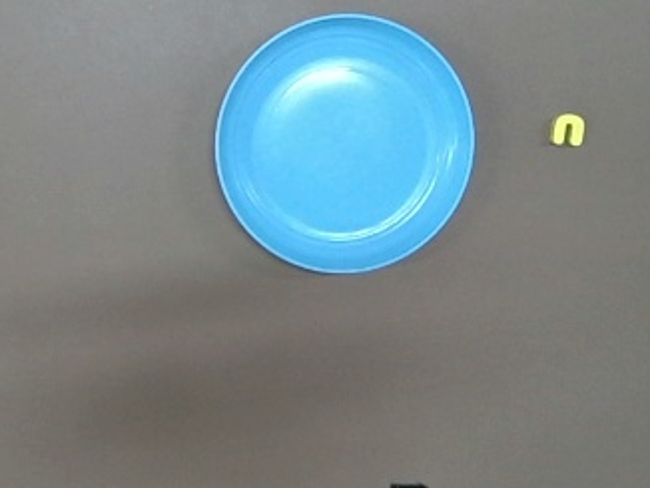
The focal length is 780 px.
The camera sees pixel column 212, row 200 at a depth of 61.1 centimeters.
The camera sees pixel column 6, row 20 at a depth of 56.1 centimeters.
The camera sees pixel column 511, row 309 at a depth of 66.5 centimeters.
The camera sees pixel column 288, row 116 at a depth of 59.9 centimeters.
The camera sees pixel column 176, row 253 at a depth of 61.4 centimeters.
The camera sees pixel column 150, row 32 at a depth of 57.9 centimeters.
